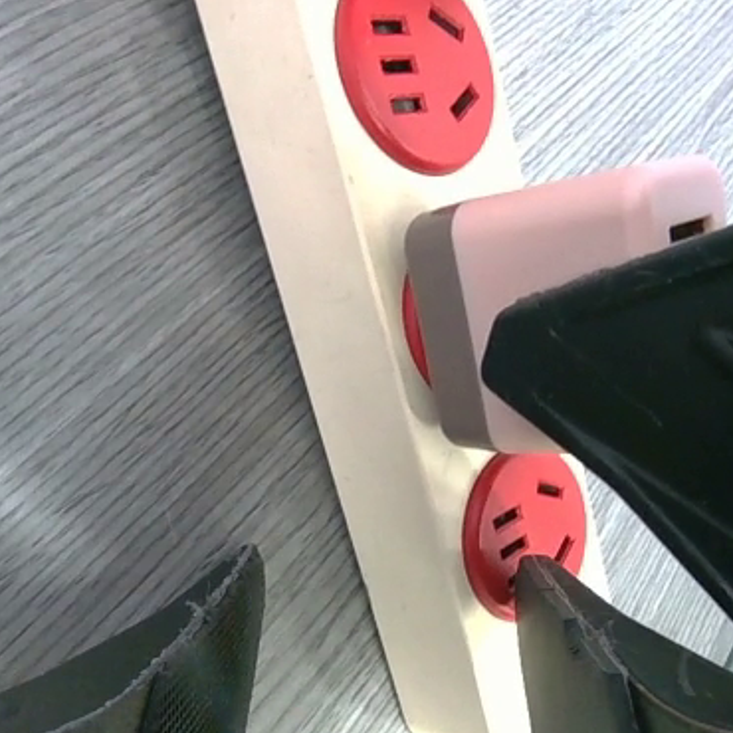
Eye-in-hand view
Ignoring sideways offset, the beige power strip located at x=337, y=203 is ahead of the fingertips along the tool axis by 4 cm.
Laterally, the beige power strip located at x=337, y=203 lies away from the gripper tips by 1 cm to the left.
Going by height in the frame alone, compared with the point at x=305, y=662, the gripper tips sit higher.
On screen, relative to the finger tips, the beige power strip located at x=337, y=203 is higher.
